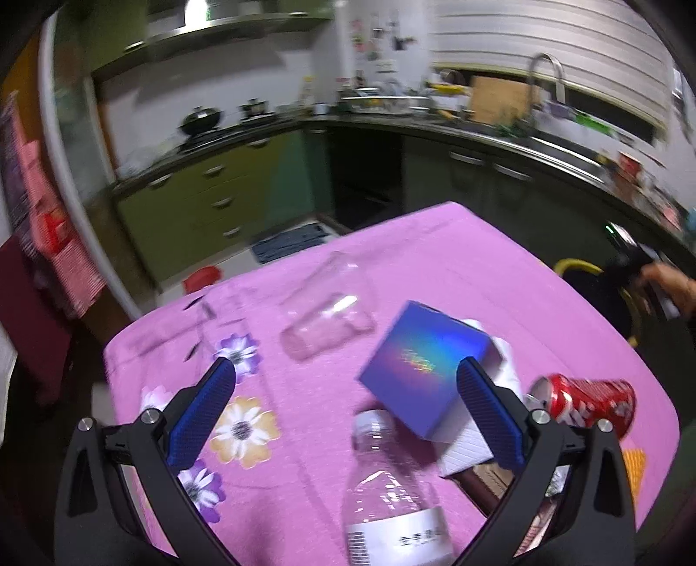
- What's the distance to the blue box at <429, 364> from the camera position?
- approx. 17.1 cm
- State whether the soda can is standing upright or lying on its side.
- Lying on its side
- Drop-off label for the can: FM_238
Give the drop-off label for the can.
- The drop-off label for the can is FM_238.
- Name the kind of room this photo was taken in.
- A kitchen
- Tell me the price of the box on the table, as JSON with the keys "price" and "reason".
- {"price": null, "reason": "The photo doesn't show what the box cost, so I can't tell."}
